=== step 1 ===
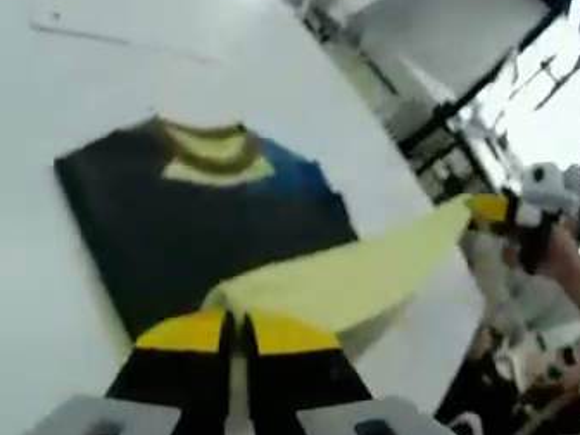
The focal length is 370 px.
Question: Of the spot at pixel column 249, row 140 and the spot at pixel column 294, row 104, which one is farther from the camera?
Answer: That's the spot at pixel column 294, row 104.

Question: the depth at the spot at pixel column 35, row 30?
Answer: Approximately 272 millimetres.

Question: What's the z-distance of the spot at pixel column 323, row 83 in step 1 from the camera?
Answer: About 725 millimetres from the camera.

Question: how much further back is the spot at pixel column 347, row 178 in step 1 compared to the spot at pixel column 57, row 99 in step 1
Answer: Looks like 296 millimetres.

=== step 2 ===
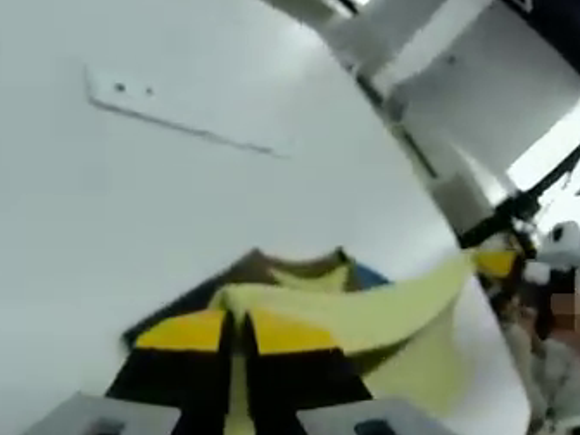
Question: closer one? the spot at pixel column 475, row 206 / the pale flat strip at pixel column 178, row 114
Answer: Pretty sure it's the pale flat strip at pixel column 178, row 114.

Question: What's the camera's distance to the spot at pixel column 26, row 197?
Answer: I'd estimate 165 millimetres.

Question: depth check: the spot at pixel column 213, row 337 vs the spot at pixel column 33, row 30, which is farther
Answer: The spot at pixel column 33, row 30.

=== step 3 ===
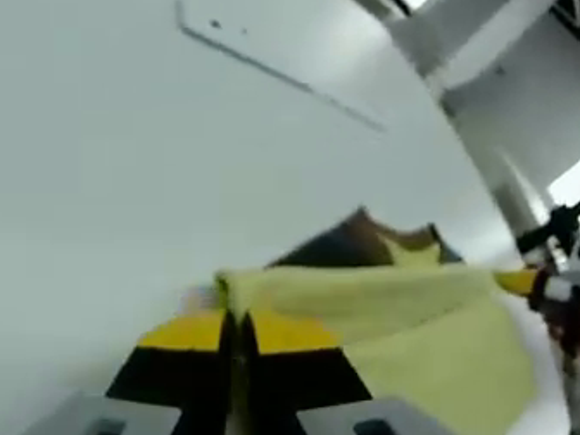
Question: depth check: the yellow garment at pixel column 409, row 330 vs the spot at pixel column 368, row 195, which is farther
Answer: The spot at pixel column 368, row 195 is the farther one.

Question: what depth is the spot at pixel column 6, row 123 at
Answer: Approximately 104 millimetres.

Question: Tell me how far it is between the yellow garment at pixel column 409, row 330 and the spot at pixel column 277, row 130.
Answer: I'd say 152 millimetres.

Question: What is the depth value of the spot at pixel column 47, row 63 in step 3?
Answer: Roughly 129 millimetres from the viewpoint.

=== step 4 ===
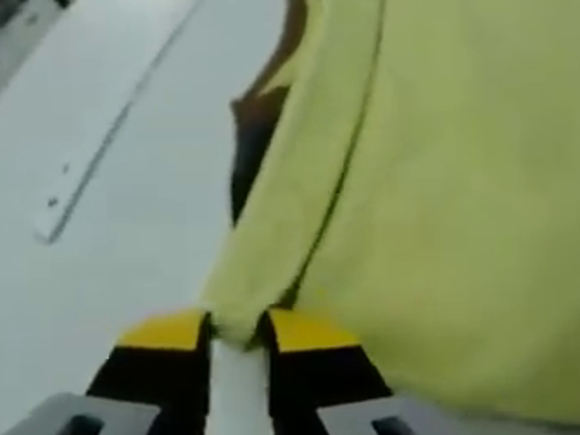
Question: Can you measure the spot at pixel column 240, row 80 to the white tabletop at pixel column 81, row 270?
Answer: My estimate is 162 millimetres.

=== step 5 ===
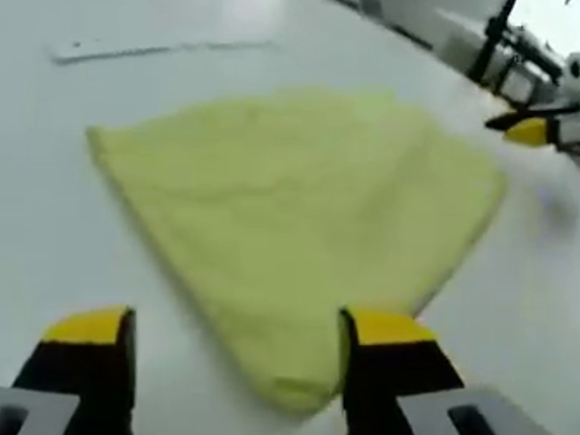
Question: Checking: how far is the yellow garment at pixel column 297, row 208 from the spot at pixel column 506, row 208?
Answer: 249 millimetres

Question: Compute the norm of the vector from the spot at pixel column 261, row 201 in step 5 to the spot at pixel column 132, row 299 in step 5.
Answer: My estimate is 97 millimetres.

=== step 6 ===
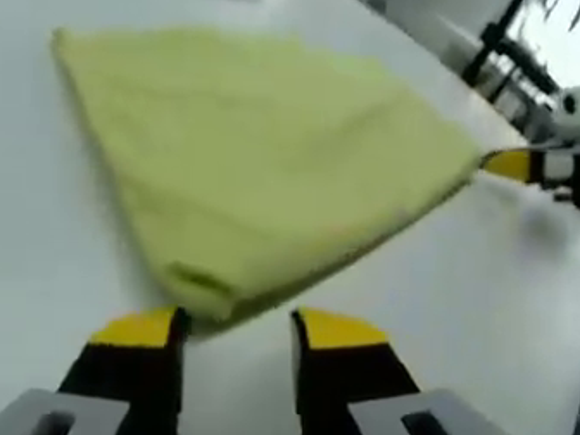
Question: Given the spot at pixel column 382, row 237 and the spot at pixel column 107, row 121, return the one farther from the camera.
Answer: The spot at pixel column 382, row 237 is deeper.

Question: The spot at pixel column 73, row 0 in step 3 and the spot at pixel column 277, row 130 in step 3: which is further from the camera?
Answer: The spot at pixel column 277, row 130 in step 3 sits farther back.

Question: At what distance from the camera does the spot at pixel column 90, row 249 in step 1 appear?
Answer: Maybe 227 millimetres.

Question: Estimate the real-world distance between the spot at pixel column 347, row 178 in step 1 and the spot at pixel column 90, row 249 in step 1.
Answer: Roughly 410 millimetres.

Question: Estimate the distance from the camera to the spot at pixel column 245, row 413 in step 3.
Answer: The spot at pixel column 245, row 413 in step 3 sits about 119 millimetres away.

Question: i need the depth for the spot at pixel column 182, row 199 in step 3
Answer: Somewhere near 153 millimetres.

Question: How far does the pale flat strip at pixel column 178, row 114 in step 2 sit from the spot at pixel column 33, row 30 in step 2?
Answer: Close to 156 millimetres.

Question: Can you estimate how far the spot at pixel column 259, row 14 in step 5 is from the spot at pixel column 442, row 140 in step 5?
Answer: Close to 362 millimetres.

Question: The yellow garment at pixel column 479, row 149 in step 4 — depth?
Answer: Maybe 130 millimetres.

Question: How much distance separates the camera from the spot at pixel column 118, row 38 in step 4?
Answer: Roughly 367 millimetres from the viewpoint.

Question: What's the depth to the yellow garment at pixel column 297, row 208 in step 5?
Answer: The camera is 229 millimetres from the yellow garment at pixel column 297, row 208 in step 5.

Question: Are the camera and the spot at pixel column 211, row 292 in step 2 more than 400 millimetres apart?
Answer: no

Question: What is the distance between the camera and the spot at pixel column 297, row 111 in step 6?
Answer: About 241 millimetres from the camera.

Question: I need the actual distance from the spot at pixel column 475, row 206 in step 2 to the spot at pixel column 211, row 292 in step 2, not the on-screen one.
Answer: Approximately 2058 millimetres.

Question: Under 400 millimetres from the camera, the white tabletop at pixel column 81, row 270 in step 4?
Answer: yes

